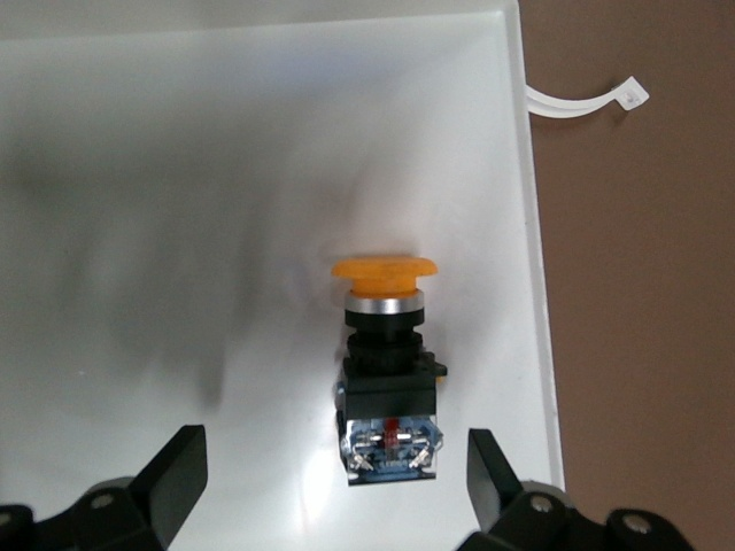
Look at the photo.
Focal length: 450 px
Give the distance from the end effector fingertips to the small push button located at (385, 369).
About 1.3 in
